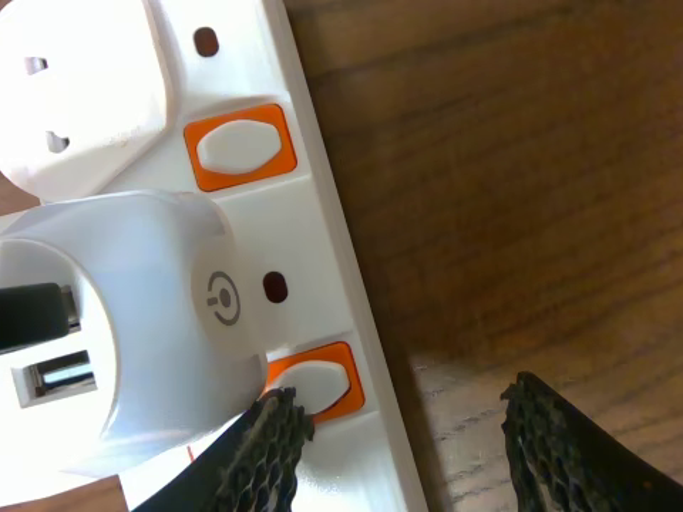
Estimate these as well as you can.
Operator: The white plug located at (69,78): how far in front of the fingers, along the direction the hand points? Answer in mm. Number only.
Robot: 34
Operator: left/right distance from the fingertips to the white plug located at (69,78)
Answer in mm. Number only. Positive means right.
Robot: -69
Operator: How much do I need to move up or down, in my own frame, to center the gripper on the white plug located at (69,78)? Answer in mm. Number only. Use signs: + is down.
Robot: -64
